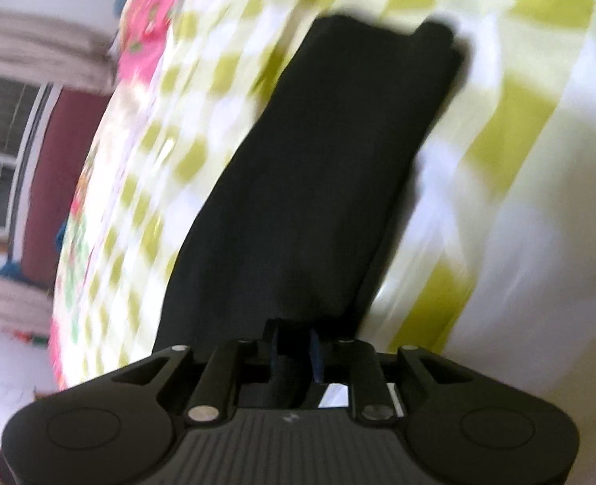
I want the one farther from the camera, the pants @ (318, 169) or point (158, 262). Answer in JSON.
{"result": "point (158, 262)"}
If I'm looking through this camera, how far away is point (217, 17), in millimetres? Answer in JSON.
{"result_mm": 294}
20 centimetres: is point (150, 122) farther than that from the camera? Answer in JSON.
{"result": true}
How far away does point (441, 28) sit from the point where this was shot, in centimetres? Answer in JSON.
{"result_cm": 10.9}
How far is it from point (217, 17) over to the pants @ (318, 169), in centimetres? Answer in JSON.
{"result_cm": 32.5}
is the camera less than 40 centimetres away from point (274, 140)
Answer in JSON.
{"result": true}
